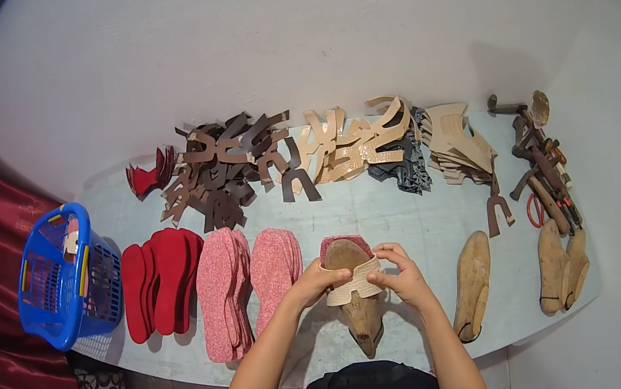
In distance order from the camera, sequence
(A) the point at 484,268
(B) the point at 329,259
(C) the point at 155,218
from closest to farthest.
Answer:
(B) the point at 329,259 < (A) the point at 484,268 < (C) the point at 155,218

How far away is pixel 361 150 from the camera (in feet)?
2.10

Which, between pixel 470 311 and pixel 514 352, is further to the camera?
pixel 514 352

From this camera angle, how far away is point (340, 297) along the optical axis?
0.38 metres

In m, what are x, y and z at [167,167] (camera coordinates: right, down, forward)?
(-0.454, -0.093, 0.729)

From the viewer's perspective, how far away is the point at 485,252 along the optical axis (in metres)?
0.47

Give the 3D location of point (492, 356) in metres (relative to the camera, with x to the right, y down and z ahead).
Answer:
(0.916, 0.812, 0.876)

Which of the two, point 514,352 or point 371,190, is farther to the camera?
point 514,352

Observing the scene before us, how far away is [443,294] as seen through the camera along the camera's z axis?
1.550ft

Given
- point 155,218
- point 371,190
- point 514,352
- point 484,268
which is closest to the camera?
point 484,268

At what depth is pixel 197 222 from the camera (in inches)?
25.96

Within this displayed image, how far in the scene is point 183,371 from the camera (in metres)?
0.47

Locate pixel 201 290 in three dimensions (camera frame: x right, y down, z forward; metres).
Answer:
(-0.234, 0.194, 0.485)

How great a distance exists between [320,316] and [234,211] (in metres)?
0.33

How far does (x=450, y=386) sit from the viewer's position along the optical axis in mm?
266

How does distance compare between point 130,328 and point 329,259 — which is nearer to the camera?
point 329,259

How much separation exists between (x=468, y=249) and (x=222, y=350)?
0.56 metres

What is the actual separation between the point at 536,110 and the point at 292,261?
0.74 metres

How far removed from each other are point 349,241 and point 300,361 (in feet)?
0.99

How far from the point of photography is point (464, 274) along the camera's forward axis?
461mm

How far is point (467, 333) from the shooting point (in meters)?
0.38

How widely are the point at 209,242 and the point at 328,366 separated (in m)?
0.36

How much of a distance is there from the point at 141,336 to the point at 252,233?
0.39 m
